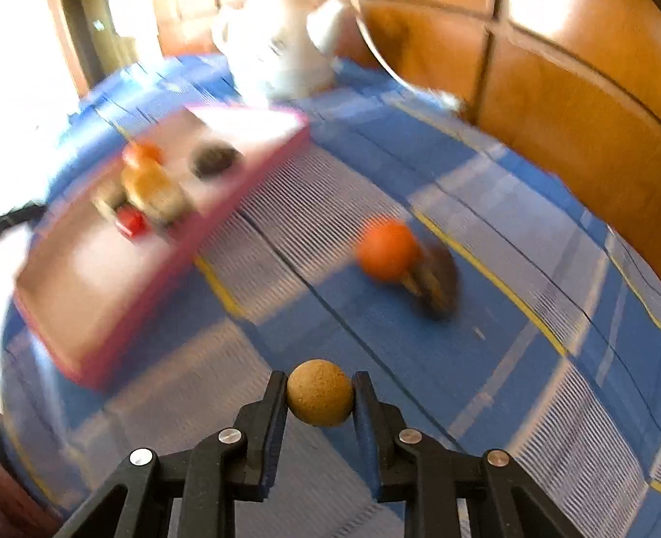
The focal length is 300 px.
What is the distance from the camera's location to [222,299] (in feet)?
0.590

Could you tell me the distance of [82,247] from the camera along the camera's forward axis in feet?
0.683

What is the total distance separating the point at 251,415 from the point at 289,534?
86 millimetres

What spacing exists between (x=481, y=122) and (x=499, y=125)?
0.098ft

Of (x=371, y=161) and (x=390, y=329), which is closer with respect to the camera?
(x=390, y=329)

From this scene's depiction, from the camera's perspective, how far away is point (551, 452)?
4.76 inches

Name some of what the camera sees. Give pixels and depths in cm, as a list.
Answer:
- small tan round fruit (321, 393): 10.0 cm
- dark fruit (439, 284): 15.1 cm

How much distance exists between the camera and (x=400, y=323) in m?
0.176

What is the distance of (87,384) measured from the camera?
0.125 metres

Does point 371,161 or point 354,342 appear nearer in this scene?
point 354,342

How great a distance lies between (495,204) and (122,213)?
0.325 metres

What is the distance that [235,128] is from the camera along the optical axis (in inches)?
12.09

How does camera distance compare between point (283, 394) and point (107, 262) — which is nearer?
point (283, 394)

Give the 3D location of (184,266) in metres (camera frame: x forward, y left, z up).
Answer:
(0.191, 0.102, 0.004)

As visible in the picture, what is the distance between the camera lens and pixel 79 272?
7.50 inches

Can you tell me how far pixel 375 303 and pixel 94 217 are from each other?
28.6 centimetres

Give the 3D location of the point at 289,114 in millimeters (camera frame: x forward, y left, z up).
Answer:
(267, 39, 156)

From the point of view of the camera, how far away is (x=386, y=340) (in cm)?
16.9
